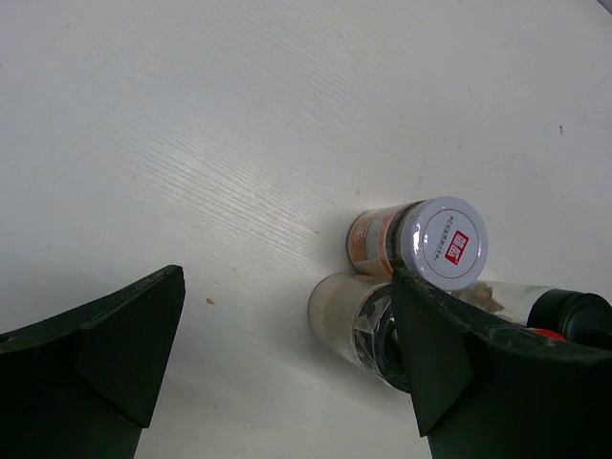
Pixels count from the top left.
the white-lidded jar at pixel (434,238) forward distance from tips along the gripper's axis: 2.6 in
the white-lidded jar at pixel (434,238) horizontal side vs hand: Right
